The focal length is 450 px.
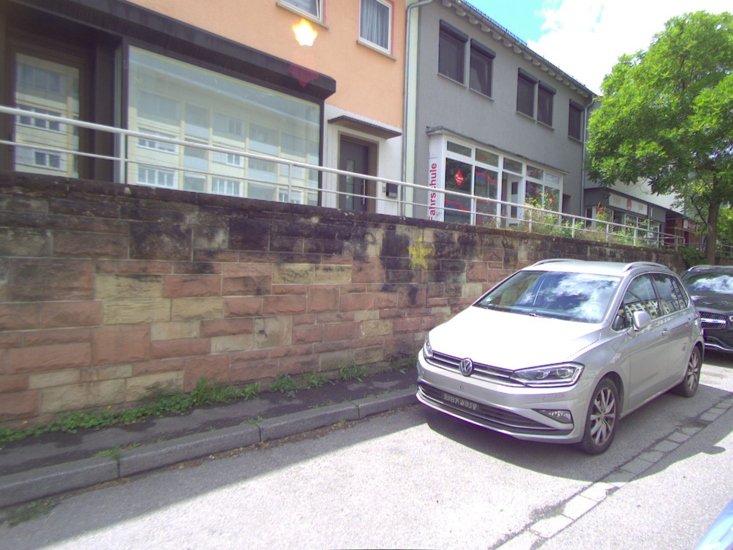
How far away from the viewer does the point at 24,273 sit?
337 centimetres

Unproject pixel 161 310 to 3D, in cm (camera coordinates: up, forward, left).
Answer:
(-29, 400, 176)

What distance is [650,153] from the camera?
35.5 feet

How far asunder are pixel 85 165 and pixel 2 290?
4.39m

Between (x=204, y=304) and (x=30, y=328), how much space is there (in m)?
1.25

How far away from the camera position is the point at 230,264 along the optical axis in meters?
4.34

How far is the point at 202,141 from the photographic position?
427cm

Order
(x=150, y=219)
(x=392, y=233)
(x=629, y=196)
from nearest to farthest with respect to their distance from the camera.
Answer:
(x=150, y=219) → (x=392, y=233) → (x=629, y=196)

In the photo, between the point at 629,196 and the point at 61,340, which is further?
the point at 629,196

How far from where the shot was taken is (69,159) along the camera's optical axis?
6.91 metres

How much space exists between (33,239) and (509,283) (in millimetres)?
4441

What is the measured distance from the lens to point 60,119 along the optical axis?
3.62 meters

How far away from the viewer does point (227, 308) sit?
434 cm

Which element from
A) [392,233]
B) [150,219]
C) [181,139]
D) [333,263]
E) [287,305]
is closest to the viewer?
[150,219]

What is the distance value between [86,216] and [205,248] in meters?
0.93

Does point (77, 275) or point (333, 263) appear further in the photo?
point (333, 263)

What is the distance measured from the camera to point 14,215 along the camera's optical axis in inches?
131

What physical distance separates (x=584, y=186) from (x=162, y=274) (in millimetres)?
17377

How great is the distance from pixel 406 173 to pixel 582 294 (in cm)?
631

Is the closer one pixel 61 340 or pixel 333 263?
pixel 61 340

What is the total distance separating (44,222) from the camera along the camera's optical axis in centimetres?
342

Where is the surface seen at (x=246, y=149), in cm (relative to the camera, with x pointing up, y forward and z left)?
(119, 451, 117)

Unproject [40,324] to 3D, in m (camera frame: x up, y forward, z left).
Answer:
(-0.35, 3.49, 2.42)
